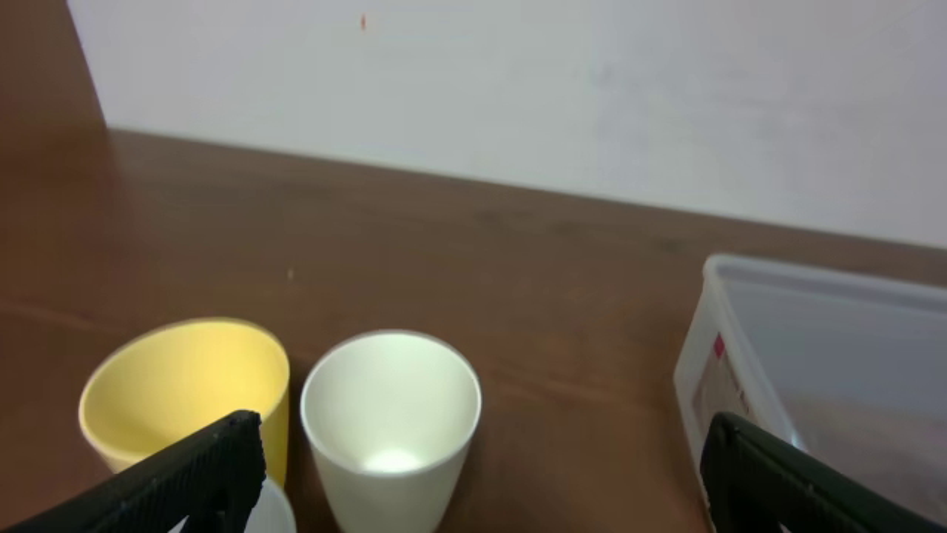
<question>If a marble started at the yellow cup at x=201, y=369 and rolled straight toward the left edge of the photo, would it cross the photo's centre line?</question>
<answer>No</answer>
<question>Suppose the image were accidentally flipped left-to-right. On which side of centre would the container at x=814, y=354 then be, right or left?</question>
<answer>Left</answer>
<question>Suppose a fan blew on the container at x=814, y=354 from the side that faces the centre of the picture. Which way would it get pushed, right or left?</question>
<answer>Right</answer>
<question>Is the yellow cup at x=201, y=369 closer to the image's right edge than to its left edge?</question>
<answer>No</answer>
